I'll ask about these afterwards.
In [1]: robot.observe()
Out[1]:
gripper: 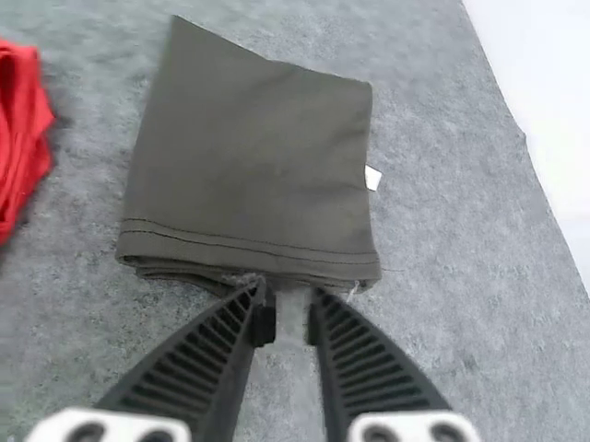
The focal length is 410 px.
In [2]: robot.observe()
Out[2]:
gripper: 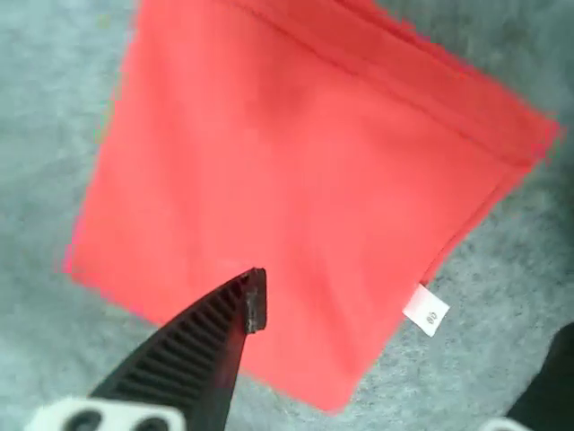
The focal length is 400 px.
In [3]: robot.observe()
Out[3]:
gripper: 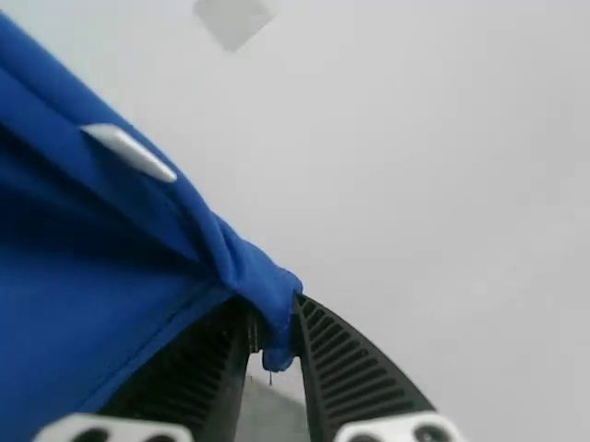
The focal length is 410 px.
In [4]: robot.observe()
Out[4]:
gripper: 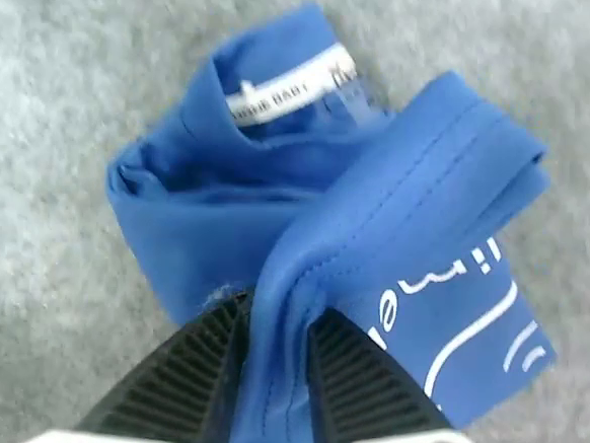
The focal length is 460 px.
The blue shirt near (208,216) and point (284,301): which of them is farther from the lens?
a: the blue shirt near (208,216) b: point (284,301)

a

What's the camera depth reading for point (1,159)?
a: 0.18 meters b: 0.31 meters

a

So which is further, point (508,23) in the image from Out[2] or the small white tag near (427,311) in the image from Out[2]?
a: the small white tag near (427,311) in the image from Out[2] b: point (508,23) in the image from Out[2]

a

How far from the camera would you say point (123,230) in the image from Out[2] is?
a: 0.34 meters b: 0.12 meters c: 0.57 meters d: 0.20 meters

d

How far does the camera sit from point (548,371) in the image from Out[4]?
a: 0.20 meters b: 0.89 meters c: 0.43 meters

a

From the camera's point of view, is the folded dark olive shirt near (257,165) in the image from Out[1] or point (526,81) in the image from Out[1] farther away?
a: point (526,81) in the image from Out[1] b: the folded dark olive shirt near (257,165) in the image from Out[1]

a

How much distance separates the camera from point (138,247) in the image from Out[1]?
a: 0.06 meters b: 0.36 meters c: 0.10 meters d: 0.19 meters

d

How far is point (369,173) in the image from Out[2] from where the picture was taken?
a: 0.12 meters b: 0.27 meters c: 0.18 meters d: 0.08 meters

c

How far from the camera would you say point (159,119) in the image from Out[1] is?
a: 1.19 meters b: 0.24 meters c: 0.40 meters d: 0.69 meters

b

